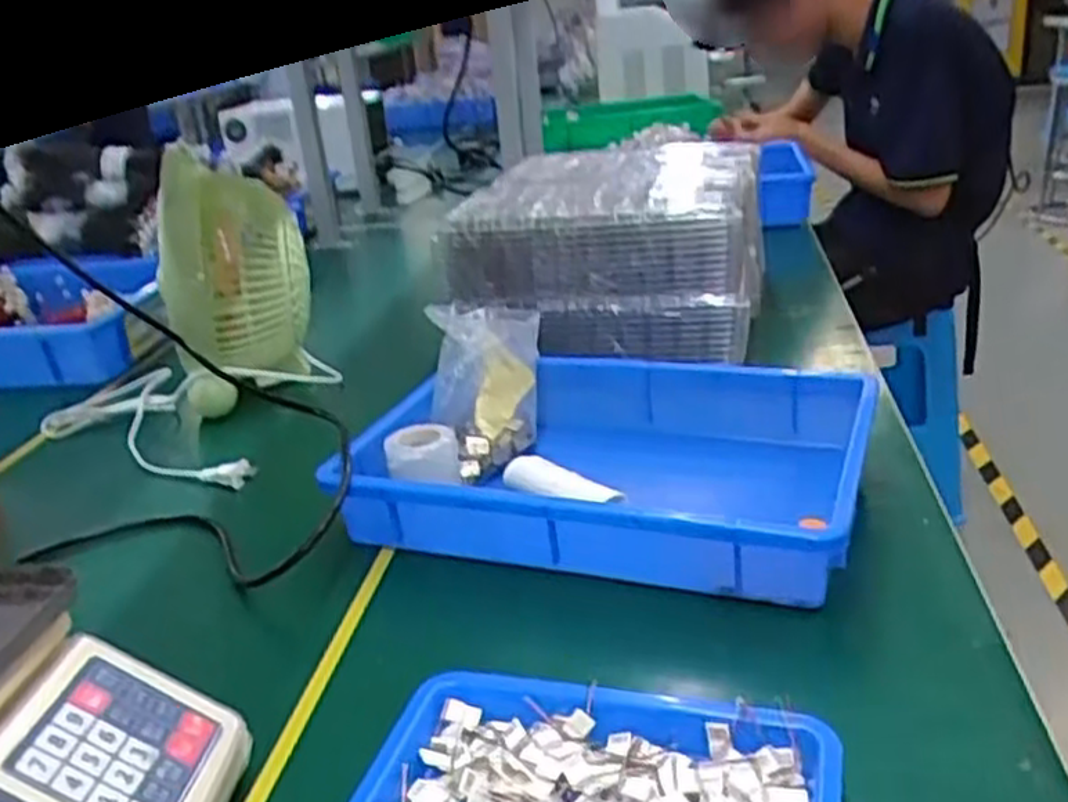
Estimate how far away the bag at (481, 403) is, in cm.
78.0
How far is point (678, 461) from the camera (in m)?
0.679
